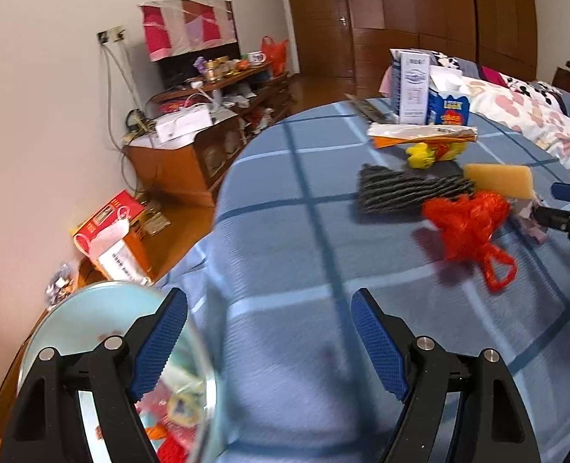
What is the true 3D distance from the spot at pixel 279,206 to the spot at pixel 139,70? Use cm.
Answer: 144.9
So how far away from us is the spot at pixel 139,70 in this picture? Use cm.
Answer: 106.6
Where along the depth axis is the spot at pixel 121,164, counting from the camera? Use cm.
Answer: 115.7
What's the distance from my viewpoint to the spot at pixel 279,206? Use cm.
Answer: 24.3
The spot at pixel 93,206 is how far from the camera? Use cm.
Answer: 103.4
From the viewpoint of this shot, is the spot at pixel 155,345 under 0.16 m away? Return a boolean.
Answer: True
